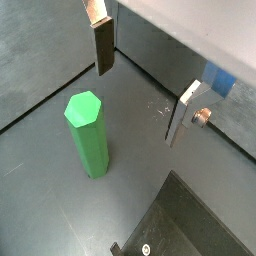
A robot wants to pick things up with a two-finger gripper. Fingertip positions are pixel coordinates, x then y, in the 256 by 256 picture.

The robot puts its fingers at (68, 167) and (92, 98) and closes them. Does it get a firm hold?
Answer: Yes

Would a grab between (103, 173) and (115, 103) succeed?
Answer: No

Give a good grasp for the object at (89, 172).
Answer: [[63, 140], [112, 120]]

